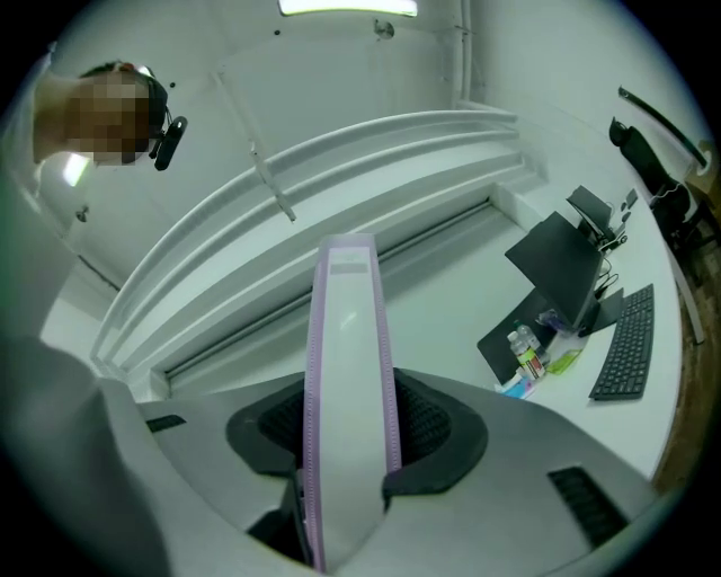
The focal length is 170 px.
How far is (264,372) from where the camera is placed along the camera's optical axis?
37.26 inches

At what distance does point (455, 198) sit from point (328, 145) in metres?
0.98

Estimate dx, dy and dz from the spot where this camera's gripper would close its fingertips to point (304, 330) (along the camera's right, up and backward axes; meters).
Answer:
(-0.334, -0.231, -0.932)

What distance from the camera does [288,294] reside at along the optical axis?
108.0cm

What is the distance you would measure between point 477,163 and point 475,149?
0.35 metres

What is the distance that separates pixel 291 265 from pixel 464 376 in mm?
1196

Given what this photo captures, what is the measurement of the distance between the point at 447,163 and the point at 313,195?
1.16 m

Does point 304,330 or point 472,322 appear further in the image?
point 304,330

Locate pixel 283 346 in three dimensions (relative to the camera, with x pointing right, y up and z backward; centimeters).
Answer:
(-48.2, -38.9, -101.1)

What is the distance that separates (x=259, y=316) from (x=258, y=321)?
4.2cm

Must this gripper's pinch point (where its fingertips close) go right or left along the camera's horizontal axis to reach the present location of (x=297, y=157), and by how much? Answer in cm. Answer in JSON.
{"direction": "left", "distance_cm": 28.5}

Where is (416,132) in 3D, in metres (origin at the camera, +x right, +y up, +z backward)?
(0.376, 0.998, -0.847)

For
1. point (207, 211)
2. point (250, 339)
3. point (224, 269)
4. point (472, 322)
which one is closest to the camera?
point (207, 211)

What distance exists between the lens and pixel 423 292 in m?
1.01

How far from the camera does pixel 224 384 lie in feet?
3.07

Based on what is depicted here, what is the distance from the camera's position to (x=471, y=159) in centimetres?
116.1

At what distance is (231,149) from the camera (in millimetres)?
601

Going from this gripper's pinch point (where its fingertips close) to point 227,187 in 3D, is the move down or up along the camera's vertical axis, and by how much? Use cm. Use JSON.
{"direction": "up", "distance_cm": 52.5}

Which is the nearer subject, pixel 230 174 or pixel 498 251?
pixel 230 174

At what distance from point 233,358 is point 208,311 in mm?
398

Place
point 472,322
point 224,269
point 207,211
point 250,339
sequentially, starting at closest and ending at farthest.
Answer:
point 207,211 < point 472,322 < point 224,269 < point 250,339

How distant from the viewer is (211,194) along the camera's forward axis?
0.67 m

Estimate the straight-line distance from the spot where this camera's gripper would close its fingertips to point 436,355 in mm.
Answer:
895

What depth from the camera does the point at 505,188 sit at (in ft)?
3.53

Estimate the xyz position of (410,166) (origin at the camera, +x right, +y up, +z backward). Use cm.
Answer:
(42.1, 96.4, -116.8)

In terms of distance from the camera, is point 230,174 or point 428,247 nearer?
point 230,174

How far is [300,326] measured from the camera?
1.06 m
